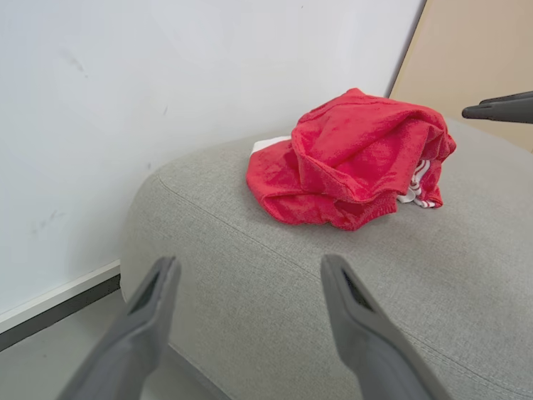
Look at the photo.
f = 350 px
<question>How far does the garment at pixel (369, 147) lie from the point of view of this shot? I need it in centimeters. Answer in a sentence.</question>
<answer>From where the picture was taken, the garment at pixel (369, 147) is about 36.7 centimeters away.</answer>
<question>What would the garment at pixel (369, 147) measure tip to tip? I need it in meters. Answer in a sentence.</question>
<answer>The overall length of the garment at pixel (369, 147) works out to 0.217 meters.</answer>
